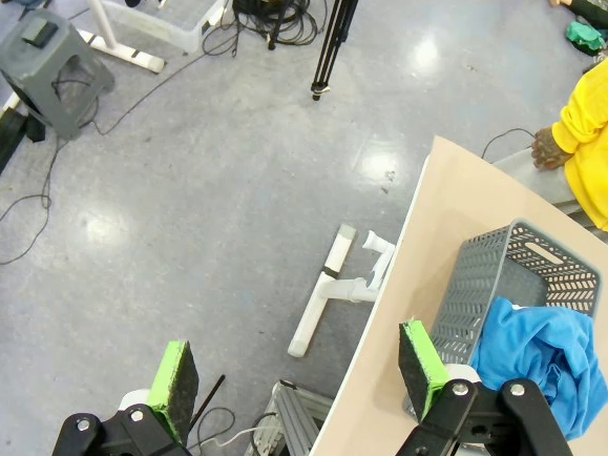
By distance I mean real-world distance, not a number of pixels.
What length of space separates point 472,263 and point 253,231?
978 mm

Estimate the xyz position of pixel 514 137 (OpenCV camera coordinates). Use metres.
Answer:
(1.036, -0.447, 1.644)

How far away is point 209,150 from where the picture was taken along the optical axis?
1.395 meters

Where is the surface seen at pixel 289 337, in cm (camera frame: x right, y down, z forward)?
(-5.3, 39.9, 134.5)

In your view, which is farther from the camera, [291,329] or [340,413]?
[291,329]

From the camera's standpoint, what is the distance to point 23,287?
47.50 inches

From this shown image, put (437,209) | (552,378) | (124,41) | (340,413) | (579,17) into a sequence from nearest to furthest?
(552,378)
(340,413)
(437,209)
(124,41)
(579,17)

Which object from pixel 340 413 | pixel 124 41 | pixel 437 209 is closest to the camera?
pixel 340 413

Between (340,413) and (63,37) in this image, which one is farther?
(63,37)

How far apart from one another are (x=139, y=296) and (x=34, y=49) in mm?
959

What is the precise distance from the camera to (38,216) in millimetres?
1258

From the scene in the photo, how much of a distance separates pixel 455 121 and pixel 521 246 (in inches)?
49.78

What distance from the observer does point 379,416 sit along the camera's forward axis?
0.492 metres

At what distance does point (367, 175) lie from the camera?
1.476 meters

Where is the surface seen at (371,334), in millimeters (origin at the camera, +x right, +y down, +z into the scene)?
(93, 148, 508)

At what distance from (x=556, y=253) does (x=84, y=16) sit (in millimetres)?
2015

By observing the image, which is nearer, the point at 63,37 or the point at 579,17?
the point at 63,37

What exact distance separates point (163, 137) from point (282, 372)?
99.7 centimetres

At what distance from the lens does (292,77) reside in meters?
1.494

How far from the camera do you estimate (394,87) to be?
156.6 centimetres

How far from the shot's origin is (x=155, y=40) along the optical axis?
1437 millimetres

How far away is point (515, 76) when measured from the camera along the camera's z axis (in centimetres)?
171.8

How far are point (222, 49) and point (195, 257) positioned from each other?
87.5 centimetres
